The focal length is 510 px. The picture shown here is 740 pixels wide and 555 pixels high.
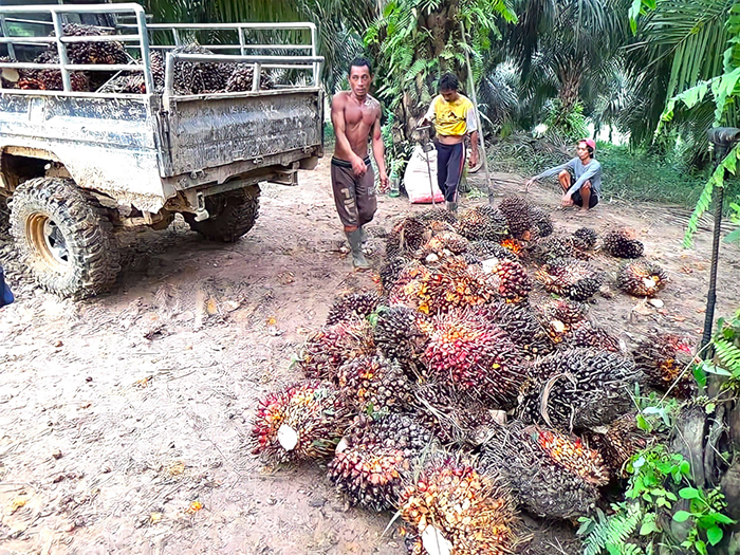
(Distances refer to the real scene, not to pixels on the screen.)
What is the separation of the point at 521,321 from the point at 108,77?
385cm

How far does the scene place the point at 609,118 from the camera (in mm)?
15656

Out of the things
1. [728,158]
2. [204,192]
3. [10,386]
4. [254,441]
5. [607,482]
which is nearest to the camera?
[728,158]

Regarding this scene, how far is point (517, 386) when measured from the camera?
7.91ft

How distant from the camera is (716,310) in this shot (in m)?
4.16

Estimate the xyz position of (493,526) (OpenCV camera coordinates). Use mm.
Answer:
(437, 885, 1823)

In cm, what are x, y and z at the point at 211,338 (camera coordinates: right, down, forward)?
(-116, 45, 379)

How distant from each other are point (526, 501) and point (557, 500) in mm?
122

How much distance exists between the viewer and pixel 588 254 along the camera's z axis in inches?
203

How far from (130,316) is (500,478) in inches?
125

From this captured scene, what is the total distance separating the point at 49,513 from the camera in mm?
2234

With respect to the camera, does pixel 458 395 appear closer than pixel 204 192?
Yes

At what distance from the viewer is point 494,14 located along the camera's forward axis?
836 cm

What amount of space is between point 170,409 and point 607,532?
2305 millimetres

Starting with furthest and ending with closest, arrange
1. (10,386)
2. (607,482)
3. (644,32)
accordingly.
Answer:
(644,32)
(10,386)
(607,482)

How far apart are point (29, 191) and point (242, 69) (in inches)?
79.1

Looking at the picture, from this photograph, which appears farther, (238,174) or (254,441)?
(238,174)

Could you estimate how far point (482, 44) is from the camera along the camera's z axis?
7.49 m

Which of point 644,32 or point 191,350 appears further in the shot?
point 644,32

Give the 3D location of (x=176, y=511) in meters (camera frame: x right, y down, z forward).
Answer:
(-0.84, 1.02, 2.24)

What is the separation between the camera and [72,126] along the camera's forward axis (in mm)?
3658

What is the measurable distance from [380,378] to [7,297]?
179 cm

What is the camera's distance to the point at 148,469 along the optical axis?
8.16 ft
